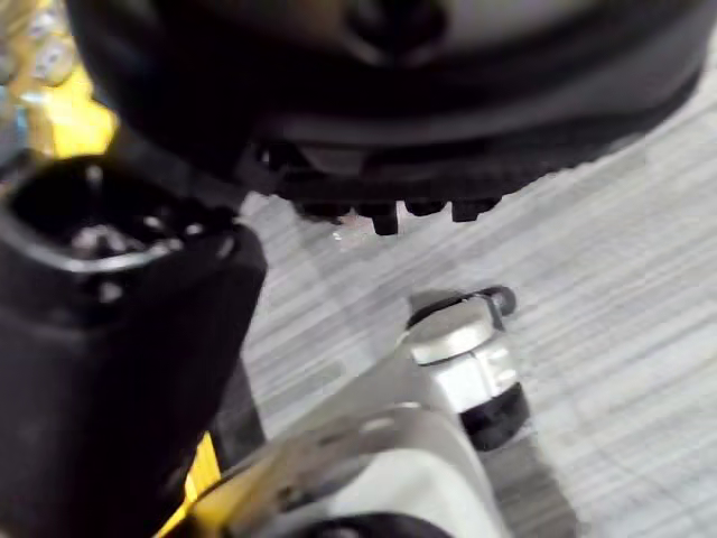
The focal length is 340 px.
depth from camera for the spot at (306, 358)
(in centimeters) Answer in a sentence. From where the picture was taken, the spot at (306, 358) is about 70.2cm away.
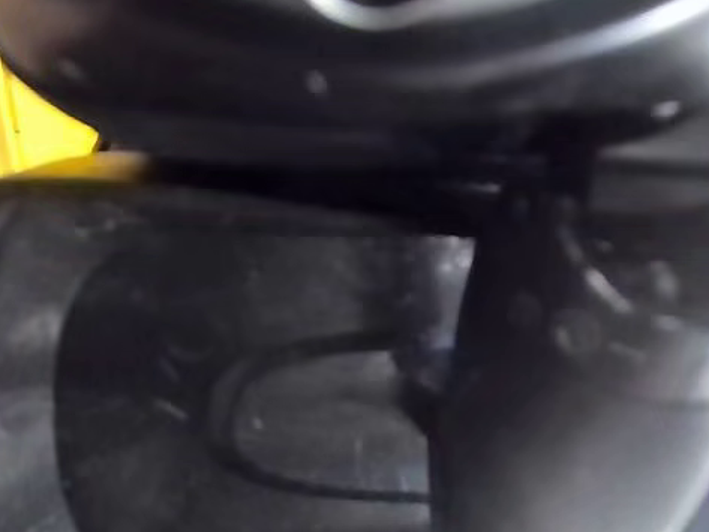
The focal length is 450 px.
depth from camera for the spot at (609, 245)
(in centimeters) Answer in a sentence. From where the picture was taken, the spot at (609, 245) is about 4.2cm away.
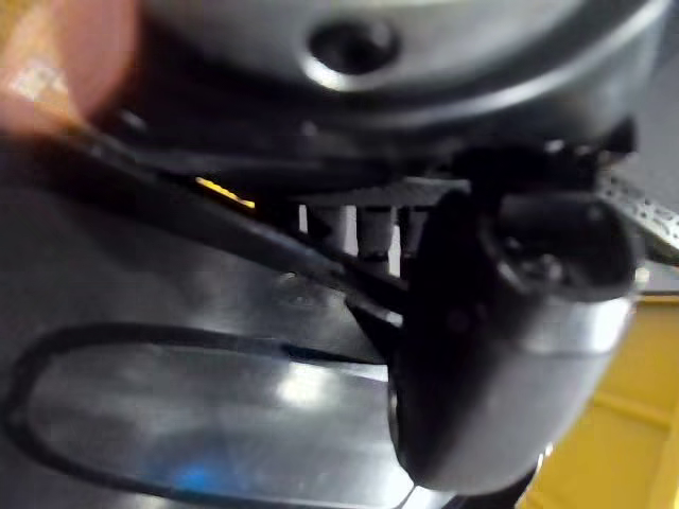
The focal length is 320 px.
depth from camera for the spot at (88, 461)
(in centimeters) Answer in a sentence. From where the picture was taken, the spot at (88, 461) is about 7.5cm away.
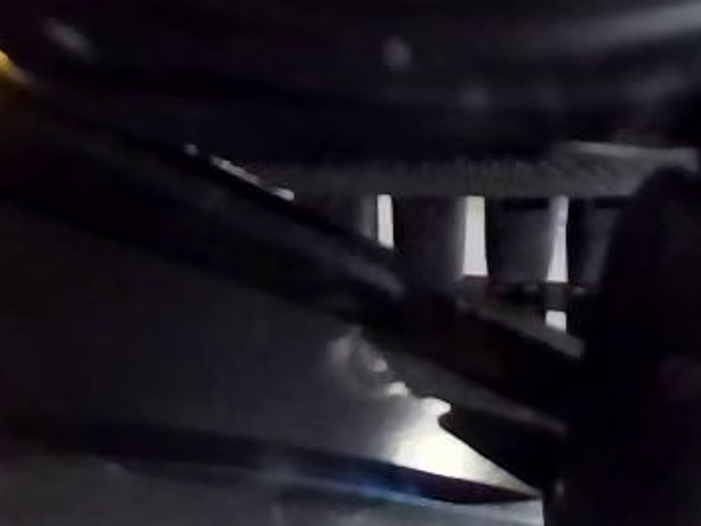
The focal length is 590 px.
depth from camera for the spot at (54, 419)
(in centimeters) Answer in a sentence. From where the picture was taken, the spot at (54, 419) is about 9.0cm away.
